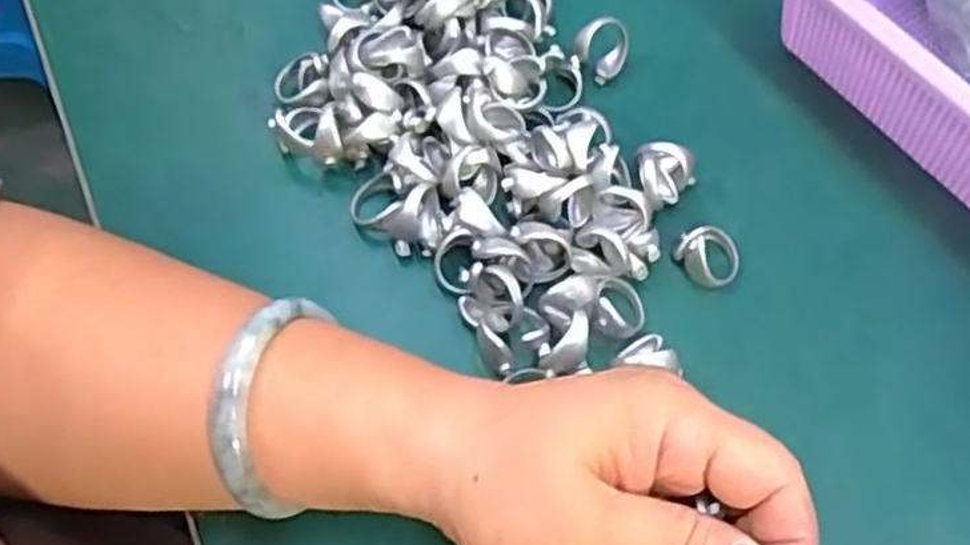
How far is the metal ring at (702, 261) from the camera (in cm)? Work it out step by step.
Edges: (672, 257), (739, 257)
True size ≈ 2.8 cm
Size in pixels = 739 − 672 = 67 px
Focal length ≈ 850 px
Distance from the camera = focal length × true size ÷ size in pixels = 850 × 2.8 ÷ 67 = 35.5 cm
